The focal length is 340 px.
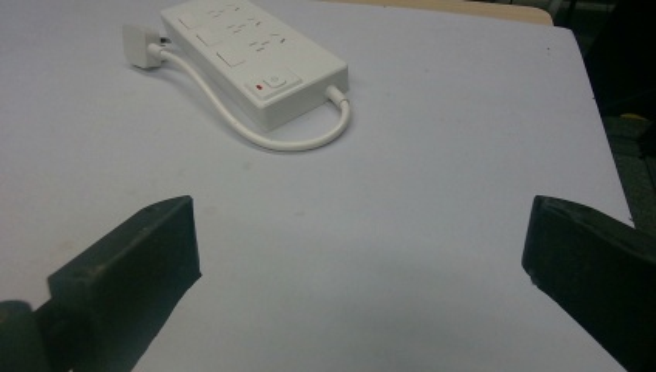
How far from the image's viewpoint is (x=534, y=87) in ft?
0.96

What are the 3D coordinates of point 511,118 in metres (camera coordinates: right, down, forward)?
(0.148, -0.054, 0.270)

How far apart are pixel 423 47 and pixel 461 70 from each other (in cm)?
5.1

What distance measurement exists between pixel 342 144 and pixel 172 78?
0.19 m

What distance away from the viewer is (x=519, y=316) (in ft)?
0.56

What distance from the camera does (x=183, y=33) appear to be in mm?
325

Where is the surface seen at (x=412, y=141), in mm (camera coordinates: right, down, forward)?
(65, -33, 256)

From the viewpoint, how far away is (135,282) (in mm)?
66

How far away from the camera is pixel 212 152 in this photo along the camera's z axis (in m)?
0.25

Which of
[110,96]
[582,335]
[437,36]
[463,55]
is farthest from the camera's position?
[437,36]

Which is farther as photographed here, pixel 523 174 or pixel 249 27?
pixel 249 27

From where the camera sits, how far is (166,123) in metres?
0.28

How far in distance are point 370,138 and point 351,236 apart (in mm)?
88

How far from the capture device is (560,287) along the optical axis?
0.08m

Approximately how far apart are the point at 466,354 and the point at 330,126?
179 mm

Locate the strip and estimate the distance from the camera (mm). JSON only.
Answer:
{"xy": [254, 62], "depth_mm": 284}

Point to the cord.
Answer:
(299, 146)

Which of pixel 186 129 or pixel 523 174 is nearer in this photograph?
pixel 523 174

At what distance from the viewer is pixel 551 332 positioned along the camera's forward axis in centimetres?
16.6
